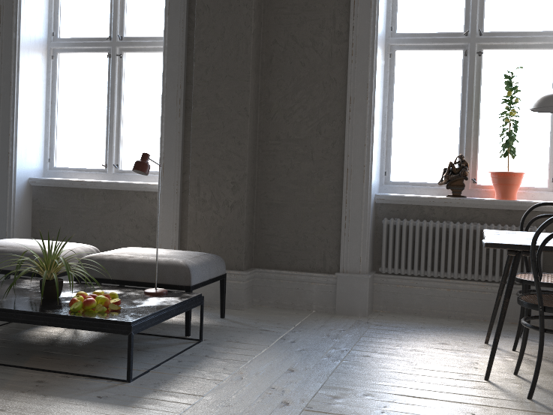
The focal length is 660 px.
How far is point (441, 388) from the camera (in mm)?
3312

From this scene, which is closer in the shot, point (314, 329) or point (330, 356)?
point (330, 356)

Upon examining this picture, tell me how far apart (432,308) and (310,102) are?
1.81 m

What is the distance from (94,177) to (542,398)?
4231mm

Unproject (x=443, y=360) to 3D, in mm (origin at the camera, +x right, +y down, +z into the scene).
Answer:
(961, 878, 3799)

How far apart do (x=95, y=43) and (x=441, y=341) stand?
394cm

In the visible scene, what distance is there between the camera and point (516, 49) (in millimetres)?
4922

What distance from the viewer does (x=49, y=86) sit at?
20.1ft

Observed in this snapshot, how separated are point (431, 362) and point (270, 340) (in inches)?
39.4

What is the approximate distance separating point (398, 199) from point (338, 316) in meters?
0.98

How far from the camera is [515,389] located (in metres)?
3.33

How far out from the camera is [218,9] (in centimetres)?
500

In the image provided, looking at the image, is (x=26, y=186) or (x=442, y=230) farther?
(x=26, y=186)

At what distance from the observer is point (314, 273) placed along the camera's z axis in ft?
16.5

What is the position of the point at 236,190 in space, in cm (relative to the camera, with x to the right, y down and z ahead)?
(-30, -13, 501)

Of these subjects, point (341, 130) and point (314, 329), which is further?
point (341, 130)

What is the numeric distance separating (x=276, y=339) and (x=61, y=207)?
8.96ft

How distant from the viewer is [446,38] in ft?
16.5

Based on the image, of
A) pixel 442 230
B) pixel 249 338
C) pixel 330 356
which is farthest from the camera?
pixel 442 230

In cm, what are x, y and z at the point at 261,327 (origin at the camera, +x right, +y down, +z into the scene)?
(-10, 80, 449)

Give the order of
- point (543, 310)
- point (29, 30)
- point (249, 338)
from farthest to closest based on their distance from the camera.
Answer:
point (29, 30) > point (249, 338) > point (543, 310)

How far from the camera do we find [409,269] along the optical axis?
16.2 ft

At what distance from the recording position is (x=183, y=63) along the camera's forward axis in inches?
208
